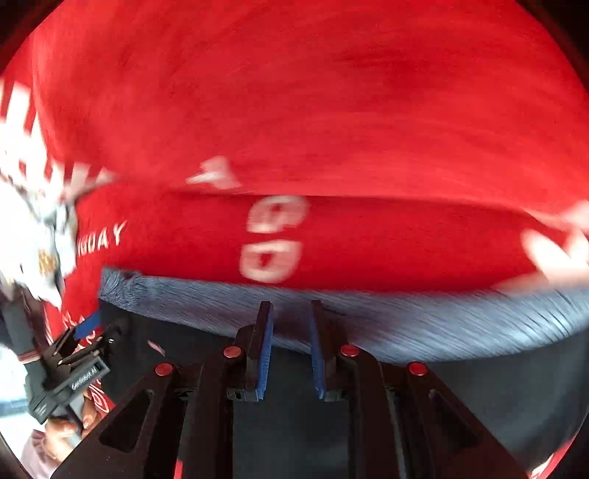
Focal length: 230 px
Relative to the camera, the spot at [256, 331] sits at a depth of 9.2 cm.
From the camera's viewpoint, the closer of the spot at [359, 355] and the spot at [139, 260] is the spot at [359, 355].
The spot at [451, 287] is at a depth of 10.8 cm.
